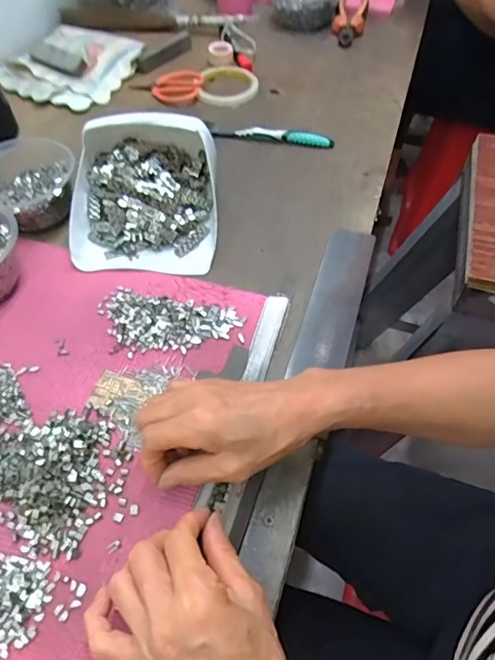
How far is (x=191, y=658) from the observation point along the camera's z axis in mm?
246

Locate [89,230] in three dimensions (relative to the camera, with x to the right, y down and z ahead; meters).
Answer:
(-0.173, -0.108, 0.514)

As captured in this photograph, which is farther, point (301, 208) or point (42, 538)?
point (301, 208)

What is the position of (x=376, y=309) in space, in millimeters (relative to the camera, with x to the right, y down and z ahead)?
(292, -47, 1064)

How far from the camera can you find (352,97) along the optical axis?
69.9cm

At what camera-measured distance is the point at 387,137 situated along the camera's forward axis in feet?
2.049

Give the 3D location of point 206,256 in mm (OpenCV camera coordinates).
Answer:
(-44, -79, 502)

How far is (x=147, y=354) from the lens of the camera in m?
0.429

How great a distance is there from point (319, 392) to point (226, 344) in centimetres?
12.8

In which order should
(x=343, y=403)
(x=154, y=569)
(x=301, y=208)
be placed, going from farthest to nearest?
(x=301, y=208) > (x=343, y=403) > (x=154, y=569)

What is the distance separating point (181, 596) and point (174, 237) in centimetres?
35.6

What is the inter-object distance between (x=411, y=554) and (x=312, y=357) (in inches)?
8.63

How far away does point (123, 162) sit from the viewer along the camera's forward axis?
52.3 cm

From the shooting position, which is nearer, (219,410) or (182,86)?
(219,410)

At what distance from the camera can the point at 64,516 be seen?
1.134ft

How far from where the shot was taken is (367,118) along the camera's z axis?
0.665 meters

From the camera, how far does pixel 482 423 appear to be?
0.340m

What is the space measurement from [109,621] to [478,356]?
31.3 cm

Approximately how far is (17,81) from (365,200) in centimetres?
56.3

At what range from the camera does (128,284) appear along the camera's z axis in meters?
0.477

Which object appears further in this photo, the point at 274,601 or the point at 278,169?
the point at 278,169

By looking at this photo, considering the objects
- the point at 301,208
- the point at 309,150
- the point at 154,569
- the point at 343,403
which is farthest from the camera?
the point at 309,150

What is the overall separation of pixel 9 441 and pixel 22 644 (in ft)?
0.468
